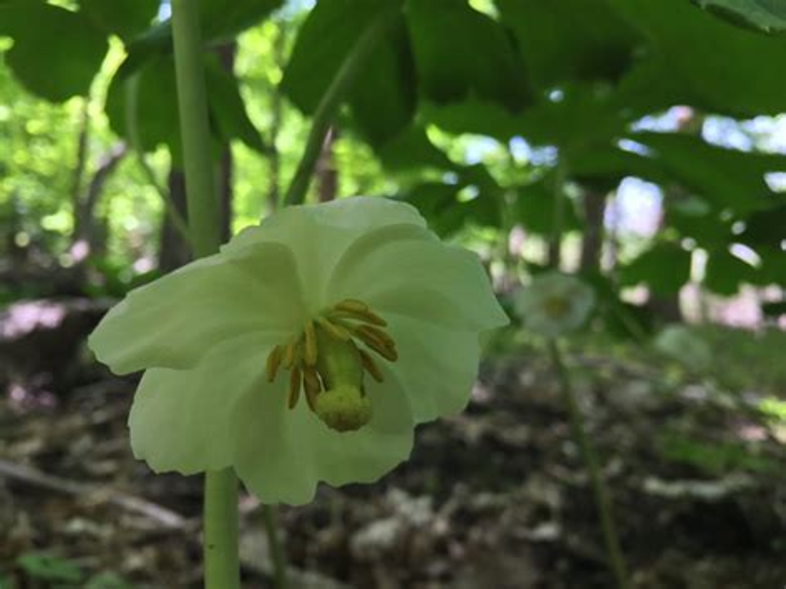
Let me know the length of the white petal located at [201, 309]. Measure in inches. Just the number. 1.1
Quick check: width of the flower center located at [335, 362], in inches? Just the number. 0.6
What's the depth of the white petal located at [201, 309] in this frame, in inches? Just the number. 5.8
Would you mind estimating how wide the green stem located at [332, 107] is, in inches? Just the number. 0.1
